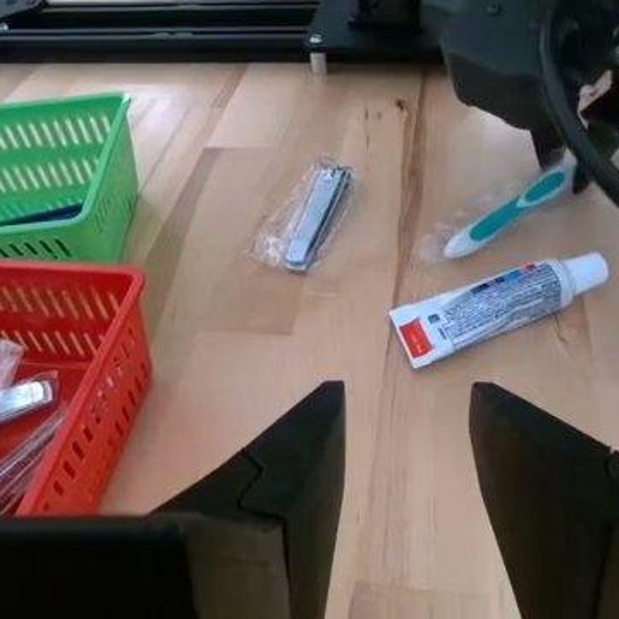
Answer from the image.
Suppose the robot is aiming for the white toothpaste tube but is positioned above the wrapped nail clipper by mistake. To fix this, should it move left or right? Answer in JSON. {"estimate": "right"}
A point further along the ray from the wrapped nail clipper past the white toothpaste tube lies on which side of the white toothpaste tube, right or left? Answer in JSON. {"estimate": "right"}
